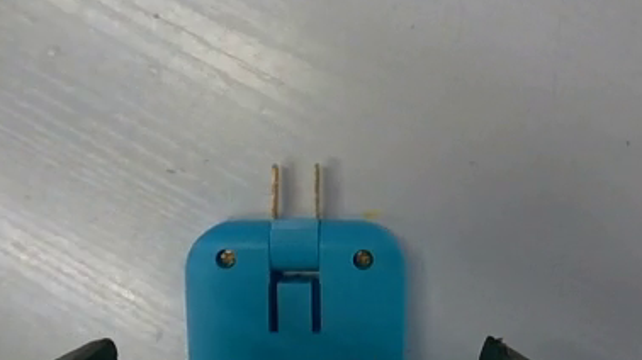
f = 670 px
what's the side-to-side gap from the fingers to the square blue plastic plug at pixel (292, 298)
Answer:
0.3 cm left
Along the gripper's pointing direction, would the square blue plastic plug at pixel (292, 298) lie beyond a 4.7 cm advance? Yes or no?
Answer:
no
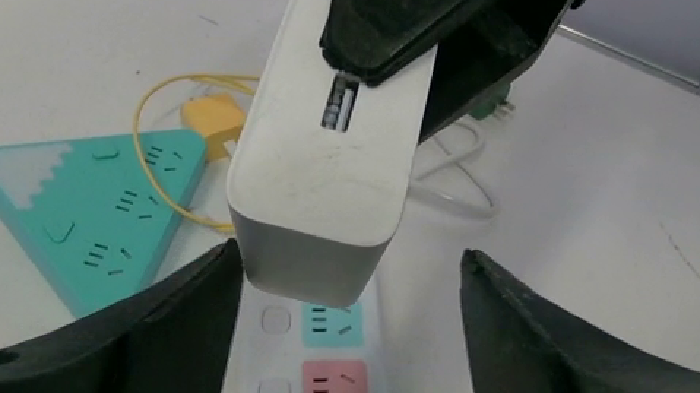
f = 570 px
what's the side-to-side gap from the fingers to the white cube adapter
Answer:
0.2 cm left
